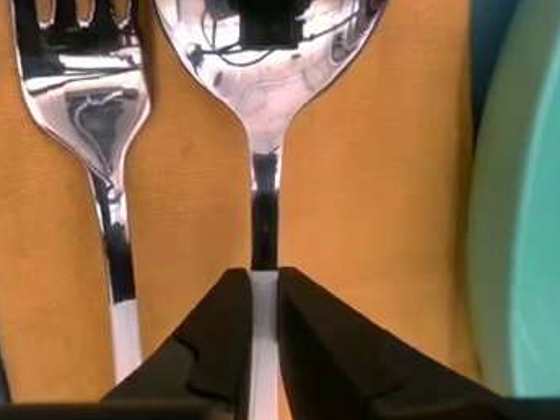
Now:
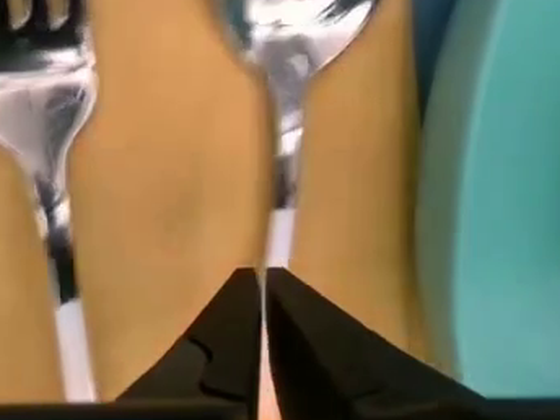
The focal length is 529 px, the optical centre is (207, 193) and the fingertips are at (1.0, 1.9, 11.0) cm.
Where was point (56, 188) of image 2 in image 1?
[111, 186]
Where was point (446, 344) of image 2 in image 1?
[500, 352]
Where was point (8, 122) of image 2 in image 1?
[70, 122]
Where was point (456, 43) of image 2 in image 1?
[516, 48]
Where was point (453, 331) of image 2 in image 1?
[508, 340]
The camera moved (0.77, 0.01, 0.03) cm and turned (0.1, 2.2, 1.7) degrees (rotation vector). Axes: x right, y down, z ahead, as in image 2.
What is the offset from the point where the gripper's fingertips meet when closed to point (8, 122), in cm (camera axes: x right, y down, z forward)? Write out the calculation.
Match in image 1: (70, 122)
Lens distortion: small
With the camera's turn undone = (70, 122) rotated by (-0.1, -2.2, -1.7) degrees = (46, 127)
Shift in x = 46 - 8 = 38 px
Pixels from centre = 46 - 207 = -161 px
Depth = (focal length × move right - pixels from centre × move ahead) / shift = (529 × 0.77 - (-161) × 0.03) / 38 = (407.33 - (-4.83)) / 38 = 412.16 / 38 = 10.8 cm
Right of the camera = (x - centre x) × depth / focal length = (8 - 207) × 10.8 / 529 = -4.1 cm
Down from the camera = (y - centre y) × depth / focal length = (122 - 193) × 10.8 / 529 = -1.4 cm
Offset = (right, down, depth) - fingertips = (-4.1, -1.4, 10.8) - (1.0, 1.9, 11.0) = (-5.1, -3.3, -0.2) cm
Would the fingertips close on that exact spot? no
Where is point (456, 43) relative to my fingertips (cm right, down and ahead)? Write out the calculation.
Match in image 1: (516, 48)
Lens distortion: small
With the camera's turn undone = (516, 48) rotated by (-0.1, -2.2, -1.7) degrees = (485, 43)
Shift in x = 485 - 456 = 29 px
Pixels from centre = 485 - 207 = 278 px
Depth = (focal length × move right - pixels from centre × move ahead) / shift = (529 × 0.77 - 278 × 0.03) / 29 = (407.33 - 8.34) / 29 = 398.99 / 29 = 13.8 cm
Right of the camera = (x - centre x) × depth / focal length = (456 - 207) × 13.8 / 529 = 6.5 cm
Down from the camera = (y - centre y) × depth / focal length = (43 - 193) × 13.8 / 529 = -3.9 cm
Offset = (right, down, depth) - fingertips = (6.5, -3.9, 13.8) - (1.0, 1.9, 11.0) = (5.5, -5.8, 2.8) cm
Would the fingertips close on that exact spot? no
